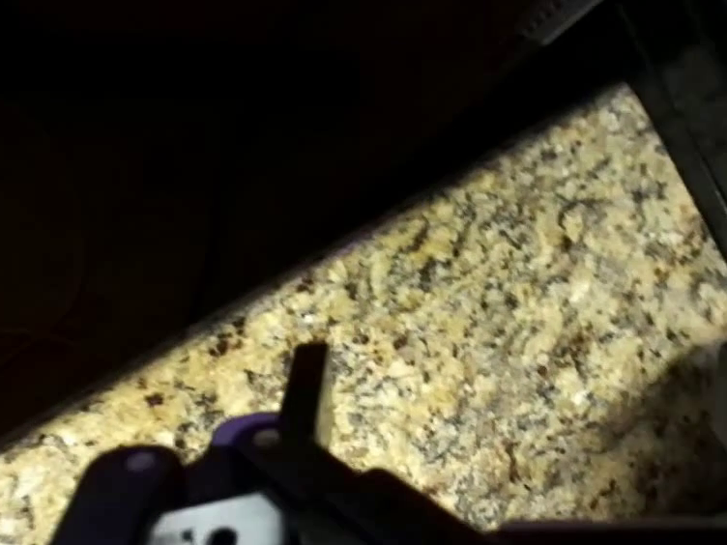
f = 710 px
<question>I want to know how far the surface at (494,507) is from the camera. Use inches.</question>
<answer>Looks like 13.4 in.</answer>
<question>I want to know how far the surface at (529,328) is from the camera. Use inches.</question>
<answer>Looks like 13.6 in.</answer>
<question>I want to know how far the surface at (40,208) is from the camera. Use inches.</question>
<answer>Looks like 45.1 in.</answer>
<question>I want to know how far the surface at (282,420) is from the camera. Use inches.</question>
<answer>Looks like 4.8 in.</answer>
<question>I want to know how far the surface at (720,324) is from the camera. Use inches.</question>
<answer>Looks like 14.0 in.</answer>
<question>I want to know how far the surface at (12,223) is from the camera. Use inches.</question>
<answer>Looks like 44.8 in.</answer>
